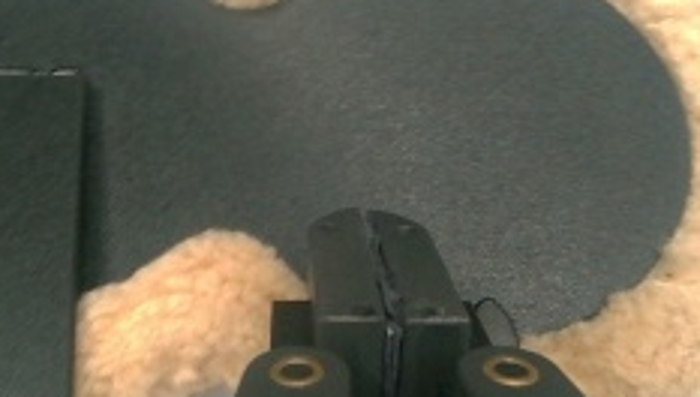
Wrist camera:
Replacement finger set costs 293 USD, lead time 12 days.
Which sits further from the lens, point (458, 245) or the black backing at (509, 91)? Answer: The black backing at (509, 91).
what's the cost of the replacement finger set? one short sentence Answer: The replacement finger set costs 293 USD.
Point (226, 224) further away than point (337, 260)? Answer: Yes.
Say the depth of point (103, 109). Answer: About 13.0 cm.
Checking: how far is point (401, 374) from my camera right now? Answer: About 7.5 cm.
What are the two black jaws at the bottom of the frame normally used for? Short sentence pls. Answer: They are used to grip and hold objects.
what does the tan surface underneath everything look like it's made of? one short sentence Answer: It looks like a soft, fluffy fleece or pile fabric.
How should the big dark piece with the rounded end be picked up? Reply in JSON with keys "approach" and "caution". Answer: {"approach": "take it by an exposed edge and lift slowly", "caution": "avoid bending it or dragging it"}
